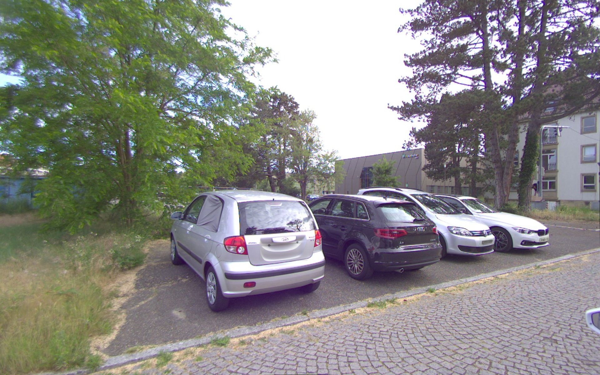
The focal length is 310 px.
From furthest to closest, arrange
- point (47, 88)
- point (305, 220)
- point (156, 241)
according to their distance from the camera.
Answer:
point (156, 241) → point (47, 88) → point (305, 220)

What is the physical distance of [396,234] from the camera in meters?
5.28

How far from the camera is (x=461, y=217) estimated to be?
7.41 metres

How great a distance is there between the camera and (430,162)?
1985 inches

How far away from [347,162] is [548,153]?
40.8 metres

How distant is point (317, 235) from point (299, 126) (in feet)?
139

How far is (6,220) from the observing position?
30.8ft

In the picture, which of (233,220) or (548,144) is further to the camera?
(548,144)

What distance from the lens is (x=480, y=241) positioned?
6965 millimetres

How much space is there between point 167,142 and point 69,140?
6.90 feet

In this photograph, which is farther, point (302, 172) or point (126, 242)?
point (302, 172)

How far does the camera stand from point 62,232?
7.07m

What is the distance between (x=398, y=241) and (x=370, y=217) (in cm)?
60

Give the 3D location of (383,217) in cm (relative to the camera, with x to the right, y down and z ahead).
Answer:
(134, 44, 510)

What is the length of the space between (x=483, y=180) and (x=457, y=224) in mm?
48834

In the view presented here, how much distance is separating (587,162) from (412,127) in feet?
114

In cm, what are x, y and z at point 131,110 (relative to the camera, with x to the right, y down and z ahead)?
(-293, -131, 528)

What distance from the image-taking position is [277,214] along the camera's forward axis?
5.40m

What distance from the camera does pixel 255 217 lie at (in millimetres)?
4397

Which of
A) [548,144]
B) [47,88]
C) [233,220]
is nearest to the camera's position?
[233,220]

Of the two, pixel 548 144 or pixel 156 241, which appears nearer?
pixel 156 241

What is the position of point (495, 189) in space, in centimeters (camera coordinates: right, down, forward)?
(1325, 1, 2107)

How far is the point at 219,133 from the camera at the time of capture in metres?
10.0
